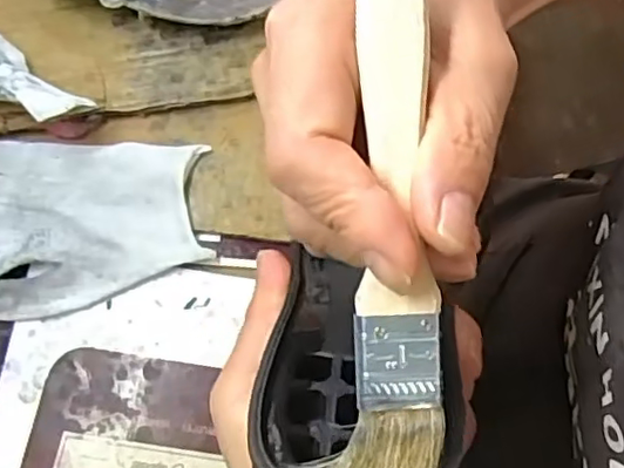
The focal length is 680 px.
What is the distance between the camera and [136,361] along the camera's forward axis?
39.2 cm

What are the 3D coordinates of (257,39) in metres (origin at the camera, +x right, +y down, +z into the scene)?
(-0.034, -0.128, 0.452)

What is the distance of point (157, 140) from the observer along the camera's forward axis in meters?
0.44

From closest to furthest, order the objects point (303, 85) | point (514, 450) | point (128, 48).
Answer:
1. point (303, 85)
2. point (514, 450)
3. point (128, 48)

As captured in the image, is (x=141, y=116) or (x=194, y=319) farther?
(x=141, y=116)

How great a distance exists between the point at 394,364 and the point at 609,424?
9.3 centimetres

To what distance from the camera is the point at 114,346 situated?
15.55 inches

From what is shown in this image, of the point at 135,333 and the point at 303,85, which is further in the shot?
the point at 135,333

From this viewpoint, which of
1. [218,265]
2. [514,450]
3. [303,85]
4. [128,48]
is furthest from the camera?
[128,48]

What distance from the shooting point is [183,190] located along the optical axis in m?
0.42

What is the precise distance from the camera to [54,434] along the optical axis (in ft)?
1.26

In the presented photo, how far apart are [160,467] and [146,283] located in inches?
4.00

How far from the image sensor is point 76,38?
459 mm

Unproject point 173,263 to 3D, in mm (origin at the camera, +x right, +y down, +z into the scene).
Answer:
(-78, 17, 403)

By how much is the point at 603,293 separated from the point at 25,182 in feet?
1.08

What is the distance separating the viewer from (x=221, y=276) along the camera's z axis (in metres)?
0.41

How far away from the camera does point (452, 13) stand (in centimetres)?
18.6

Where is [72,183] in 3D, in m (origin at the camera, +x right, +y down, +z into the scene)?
(-0.138, -0.029, 0.416)

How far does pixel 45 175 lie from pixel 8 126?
0.04 m

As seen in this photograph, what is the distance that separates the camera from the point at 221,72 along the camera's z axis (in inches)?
17.58

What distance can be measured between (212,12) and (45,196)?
152mm

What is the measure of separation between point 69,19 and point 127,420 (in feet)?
0.86

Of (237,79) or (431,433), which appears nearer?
(431,433)
